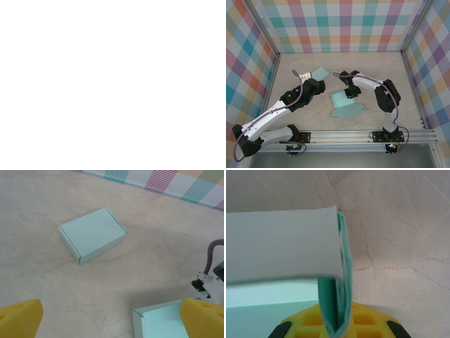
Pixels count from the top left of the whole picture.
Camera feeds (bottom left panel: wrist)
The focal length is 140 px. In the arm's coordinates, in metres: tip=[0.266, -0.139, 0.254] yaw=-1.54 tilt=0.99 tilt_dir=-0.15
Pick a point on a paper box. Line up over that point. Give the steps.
Paper box: at (159, 322)
Spot straight below the gripper: (82, 322)
Offset right in the picture ≈ 0.149 m
Offset up in the picture ≈ -0.002 m
Picture right, in the arm's axes = (cos(yaw), sin(yaw)) = (cos(-1.54), sin(-1.54)) = (0.031, -1.000)
Picture up, in the arm's axes = (-sin(yaw), cos(yaw)) = (1.000, 0.031)
Move = offset right × picture right + offset up × picture up = 0.149 × (0.031, -1.000) + (-0.002) × (1.000, 0.031) = (0.003, -0.149) m
Target = tip + move = (0.266, -0.139) + (0.003, -0.149) = (0.269, -0.288) m
Length of the move = √(0.003² + (-0.149)²) = 0.149 m
Lined up before moving (within 0.02 m)? 0.149 ≥ 0.02, so no
